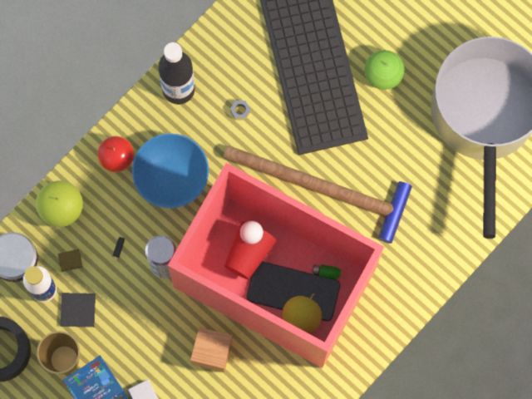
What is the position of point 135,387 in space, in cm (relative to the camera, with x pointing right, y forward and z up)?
(-22.8, 308.8, -32.8)

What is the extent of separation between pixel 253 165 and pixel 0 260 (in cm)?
47.8

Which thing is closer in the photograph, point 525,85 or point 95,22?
point 525,85

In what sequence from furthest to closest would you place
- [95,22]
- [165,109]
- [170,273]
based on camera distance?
[95,22] → [165,109] → [170,273]

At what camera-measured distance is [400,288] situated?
10.329 feet

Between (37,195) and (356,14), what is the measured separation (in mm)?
672

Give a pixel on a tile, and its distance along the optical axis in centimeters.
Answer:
(77,309), 313.1 centimeters

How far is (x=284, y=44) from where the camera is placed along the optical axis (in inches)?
127.05

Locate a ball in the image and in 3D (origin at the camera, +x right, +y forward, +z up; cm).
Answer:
(251, 232), at (-2.5, 305.5, -5.7)

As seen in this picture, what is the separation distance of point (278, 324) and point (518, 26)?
2.520 feet

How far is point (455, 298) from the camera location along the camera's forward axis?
4.059m

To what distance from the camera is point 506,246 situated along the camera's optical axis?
408.6cm

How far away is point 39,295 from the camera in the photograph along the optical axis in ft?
10.061

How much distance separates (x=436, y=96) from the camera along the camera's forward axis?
3106 millimetres

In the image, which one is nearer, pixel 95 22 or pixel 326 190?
pixel 326 190

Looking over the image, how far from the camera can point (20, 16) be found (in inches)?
165.29

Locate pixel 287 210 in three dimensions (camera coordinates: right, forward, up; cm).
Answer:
(3.6, 301.8, -1.9)

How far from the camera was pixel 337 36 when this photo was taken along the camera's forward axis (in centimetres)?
323.4

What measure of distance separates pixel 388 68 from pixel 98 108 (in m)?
1.158
